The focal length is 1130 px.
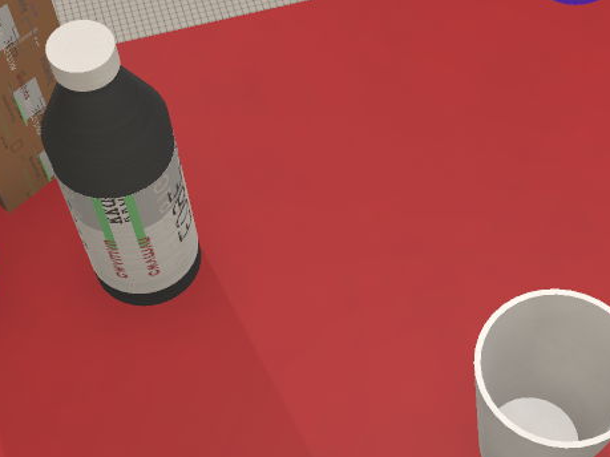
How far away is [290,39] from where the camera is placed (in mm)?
754

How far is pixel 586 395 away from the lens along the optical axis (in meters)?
0.577

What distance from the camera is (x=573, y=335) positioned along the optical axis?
0.555m

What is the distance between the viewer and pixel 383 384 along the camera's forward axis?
0.622 m

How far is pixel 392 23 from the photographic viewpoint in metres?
0.758

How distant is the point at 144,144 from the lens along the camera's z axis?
54.2 cm

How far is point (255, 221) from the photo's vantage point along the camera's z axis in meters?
0.681

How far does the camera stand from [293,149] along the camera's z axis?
0.707 meters
